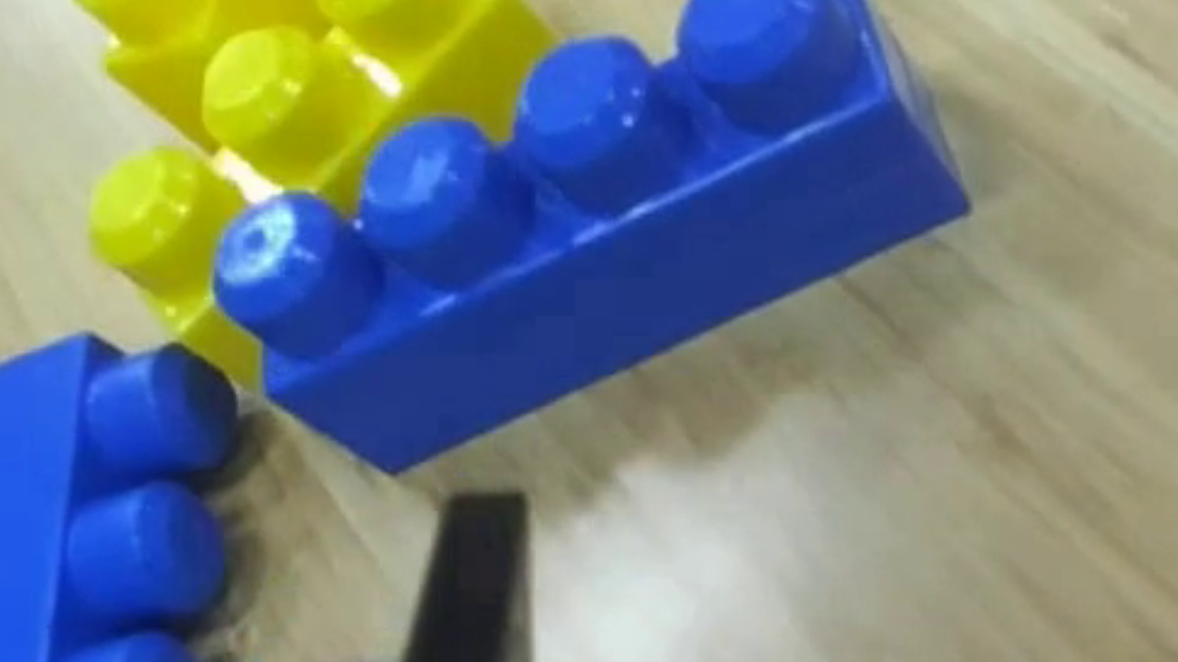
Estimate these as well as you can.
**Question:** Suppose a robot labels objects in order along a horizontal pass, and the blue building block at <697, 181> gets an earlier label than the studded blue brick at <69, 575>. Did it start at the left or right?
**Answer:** Right

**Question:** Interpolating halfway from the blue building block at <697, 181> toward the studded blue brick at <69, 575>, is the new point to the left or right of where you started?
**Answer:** Left

